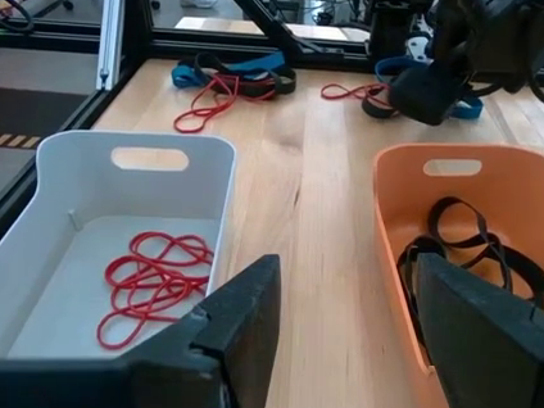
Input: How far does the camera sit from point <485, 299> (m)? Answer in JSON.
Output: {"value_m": 0.074}
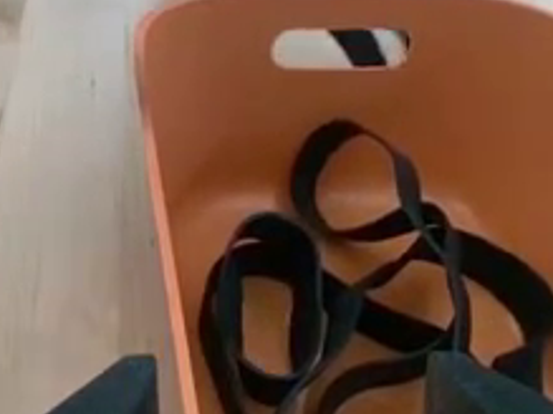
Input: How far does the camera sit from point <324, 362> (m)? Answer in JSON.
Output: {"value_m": 0.233}
